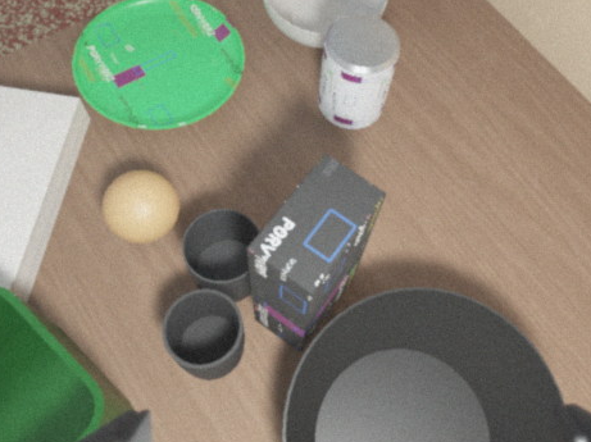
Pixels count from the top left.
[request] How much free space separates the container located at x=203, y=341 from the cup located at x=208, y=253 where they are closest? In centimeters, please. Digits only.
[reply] 0.7
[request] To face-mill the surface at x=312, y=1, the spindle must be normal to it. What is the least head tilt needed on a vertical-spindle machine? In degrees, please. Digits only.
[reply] 2
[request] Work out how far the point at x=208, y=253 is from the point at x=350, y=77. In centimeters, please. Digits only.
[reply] 21.9
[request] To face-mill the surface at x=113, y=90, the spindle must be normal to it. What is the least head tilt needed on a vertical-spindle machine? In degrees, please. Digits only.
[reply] 0
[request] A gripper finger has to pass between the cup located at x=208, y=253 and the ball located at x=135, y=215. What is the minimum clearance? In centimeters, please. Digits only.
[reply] 2.9
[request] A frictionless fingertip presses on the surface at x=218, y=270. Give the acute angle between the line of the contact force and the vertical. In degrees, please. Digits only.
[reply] 0
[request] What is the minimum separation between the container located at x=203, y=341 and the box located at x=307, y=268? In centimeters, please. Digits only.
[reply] 1.4
